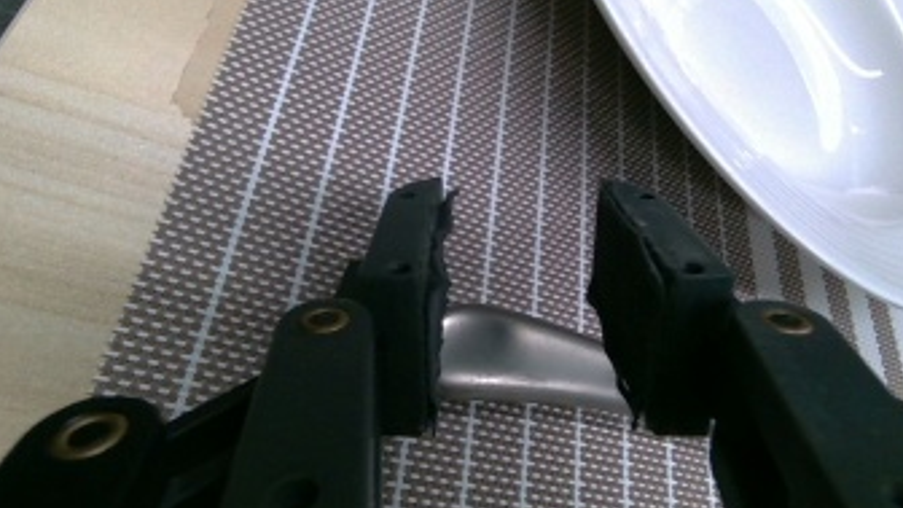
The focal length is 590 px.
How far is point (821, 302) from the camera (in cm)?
18.1
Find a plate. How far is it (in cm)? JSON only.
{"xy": [821, 81], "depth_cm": 22.7}
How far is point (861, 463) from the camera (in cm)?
5.0
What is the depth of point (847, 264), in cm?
13.1
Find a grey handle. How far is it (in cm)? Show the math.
Pixel: (522, 364)
Endpoints: (533, 401), (539, 320)
Size in the image = √((539 - 533)² + (401 - 320)²) = 81 px
Real size ≈ 1.4 cm
Depth = focal length × real size / size in the image = 590 × 1.4 / 81 = 10.2 cm
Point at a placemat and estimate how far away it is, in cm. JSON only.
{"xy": [348, 81], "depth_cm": 12.7}
